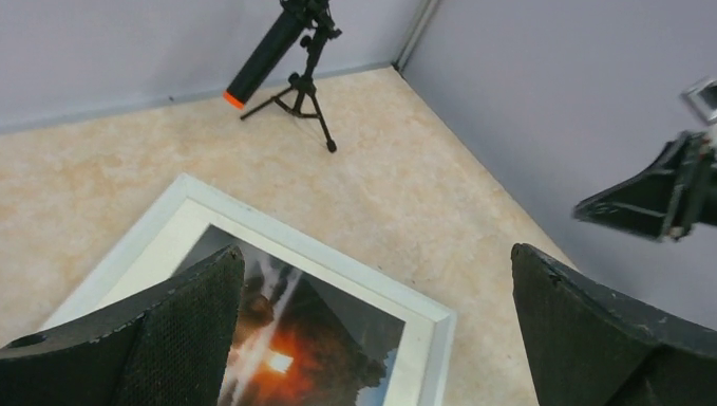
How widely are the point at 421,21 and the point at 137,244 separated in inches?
29.54

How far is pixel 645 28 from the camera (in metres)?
0.698

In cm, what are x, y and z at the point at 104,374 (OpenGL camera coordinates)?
(-4.0, -2.7, -7.4)

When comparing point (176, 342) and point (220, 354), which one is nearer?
point (176, 342)

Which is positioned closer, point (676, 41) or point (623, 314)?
point (623, 314)

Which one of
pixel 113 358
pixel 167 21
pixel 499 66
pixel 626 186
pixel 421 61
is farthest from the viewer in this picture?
pixel 421 61

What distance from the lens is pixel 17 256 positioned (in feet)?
1.728

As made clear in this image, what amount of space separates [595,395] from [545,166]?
0.879m

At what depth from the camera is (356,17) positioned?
2.908ft

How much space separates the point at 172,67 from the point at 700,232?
0.907 metres

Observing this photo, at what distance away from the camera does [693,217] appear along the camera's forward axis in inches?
15.42

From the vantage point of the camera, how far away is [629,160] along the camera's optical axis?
2.550 ft

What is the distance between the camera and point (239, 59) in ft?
2.625

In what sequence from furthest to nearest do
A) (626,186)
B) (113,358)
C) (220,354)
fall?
(626,186)
(220,354)
(113,358)

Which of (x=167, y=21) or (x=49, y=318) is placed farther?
(x=167, y=21)

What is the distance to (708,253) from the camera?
29.04 inches

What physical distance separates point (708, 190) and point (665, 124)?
0.401m

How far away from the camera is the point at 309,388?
550mm

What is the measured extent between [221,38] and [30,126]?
29.7 cm

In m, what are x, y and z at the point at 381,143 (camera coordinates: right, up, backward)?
(0.046, 0.115, -0.876)

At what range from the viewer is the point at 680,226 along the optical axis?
0.400 metres

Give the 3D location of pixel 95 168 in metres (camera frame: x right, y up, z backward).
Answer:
(-0.355, 0.047, -0.627)

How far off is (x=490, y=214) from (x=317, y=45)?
442mm
